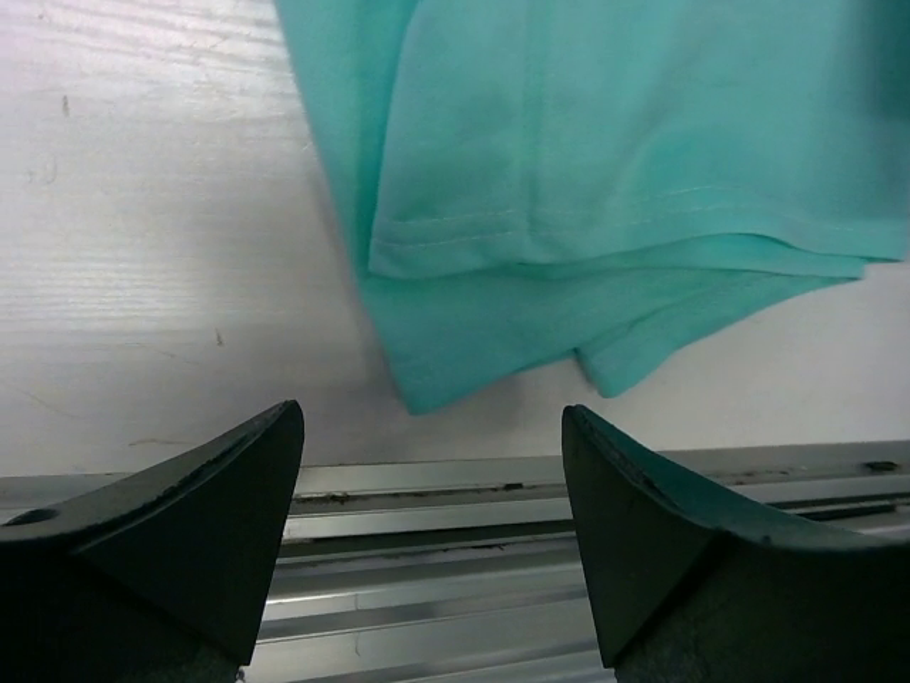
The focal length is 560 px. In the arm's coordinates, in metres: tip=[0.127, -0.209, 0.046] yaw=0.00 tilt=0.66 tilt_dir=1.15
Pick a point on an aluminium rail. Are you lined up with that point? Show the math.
Aluminium rail: at (457, 491)
Going straight down, the gripper lands at: (413, 382)
Offset right in the picture ≈ 0.018 m
Offset up in the picture ≈ -0.049 m
Picture right, in the arm's axes = (cos(yaw), sin(yaw)) = (cos(0.00), sin(0.00)) = (1.000, 0.000)
Picture up, in the arm's axes = (-sin(yaw), cos(yaw)) = (0.000, 1.000)
Move = offset right · picture right + offset up · picture up = 0.018 · (1.000, 0.000) + (-0.049) · (0.000, 1.000) = (0.018, -0.049) m
Target = tip + move = (0.127, -0.209) + (0.018, -0.049) = (0.145, -0.258) m
Distance to move = √(0.018² + (-0.049)²) = 0.052 m
Lined up (within 0.02 m)? 0.052 ≥ 0.02, so no
